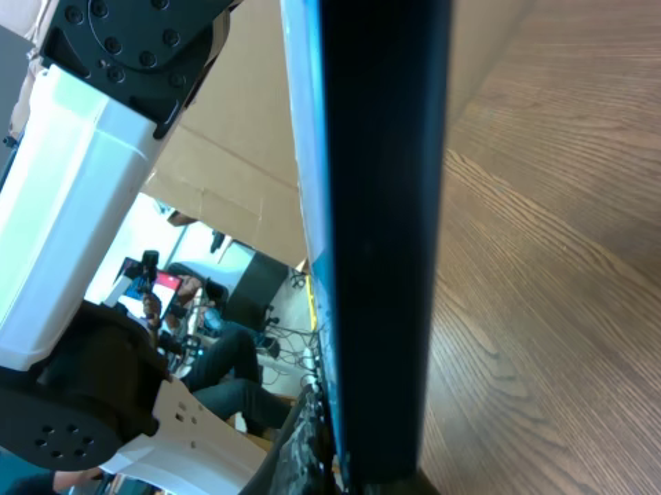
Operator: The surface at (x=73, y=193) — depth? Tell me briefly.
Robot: Approximately 22.8 centimetres.
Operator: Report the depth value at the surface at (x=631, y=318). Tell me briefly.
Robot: 38.2 centimetres, roughly.
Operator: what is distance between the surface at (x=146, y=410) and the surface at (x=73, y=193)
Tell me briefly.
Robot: Roughly 16.9 centimetres.
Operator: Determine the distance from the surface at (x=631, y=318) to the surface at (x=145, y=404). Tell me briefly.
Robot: 40.7 centimetres
